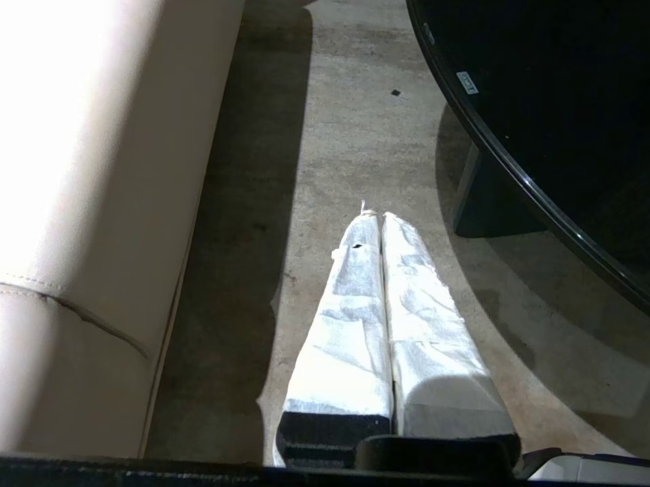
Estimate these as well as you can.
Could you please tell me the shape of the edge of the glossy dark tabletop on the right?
Curved, like part of a circle
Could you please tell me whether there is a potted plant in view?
No, there is no potted plant in view.
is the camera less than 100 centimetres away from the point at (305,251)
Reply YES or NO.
YES.
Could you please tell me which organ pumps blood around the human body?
The heart
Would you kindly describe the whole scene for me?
The view looks down at a grey-brown floor between a pale padded seat on the left and a glossy dark table on the right. Two gripper fingers wrapped in white material reach in from the bottom. Strong light casts dark shadows across the floor.
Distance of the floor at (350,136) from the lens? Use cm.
88.5
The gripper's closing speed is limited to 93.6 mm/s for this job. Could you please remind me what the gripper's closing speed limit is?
93.6 mm/s
